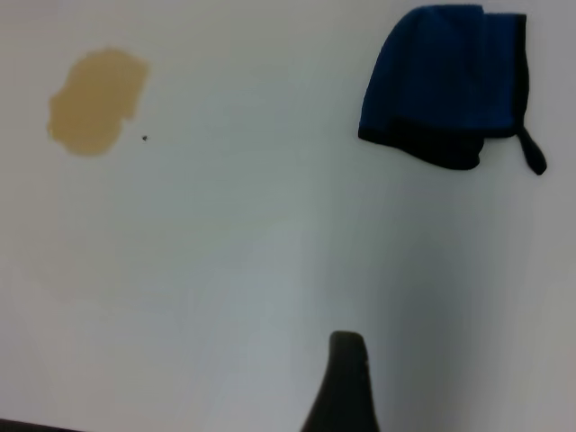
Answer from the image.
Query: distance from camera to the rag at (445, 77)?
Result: 450 mm
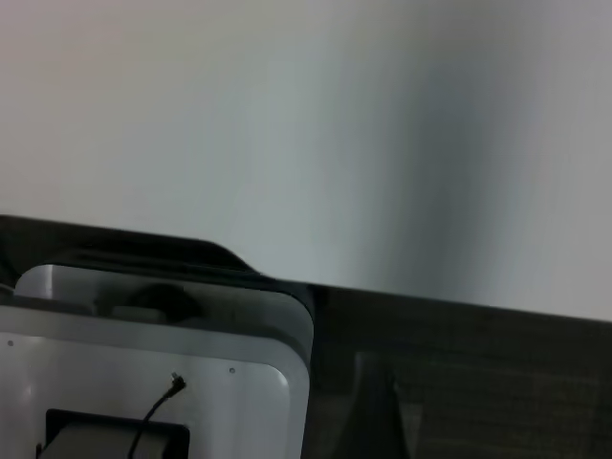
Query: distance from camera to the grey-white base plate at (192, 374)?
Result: 784 mm
